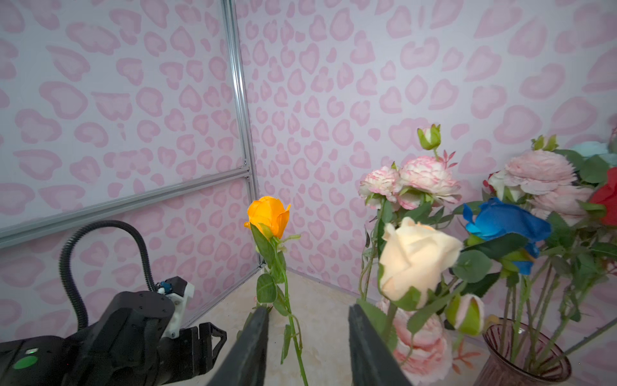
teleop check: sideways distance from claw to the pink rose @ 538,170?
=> 34.2 centimetres to the right, more or less.
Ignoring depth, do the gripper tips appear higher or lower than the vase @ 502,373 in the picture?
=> The gripper tips are higher in the picture.
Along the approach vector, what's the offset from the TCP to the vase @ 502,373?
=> Looks like 11.7 centimetres.
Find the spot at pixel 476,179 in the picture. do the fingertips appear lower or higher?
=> The fingertips are lower in the picture.
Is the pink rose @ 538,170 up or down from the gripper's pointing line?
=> It's down.
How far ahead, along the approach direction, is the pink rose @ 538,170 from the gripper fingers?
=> The pink rose @ 538,170: 23.0 centimetres.
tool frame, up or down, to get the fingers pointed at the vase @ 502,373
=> It's down.
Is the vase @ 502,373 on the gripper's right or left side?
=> I'm going with right.
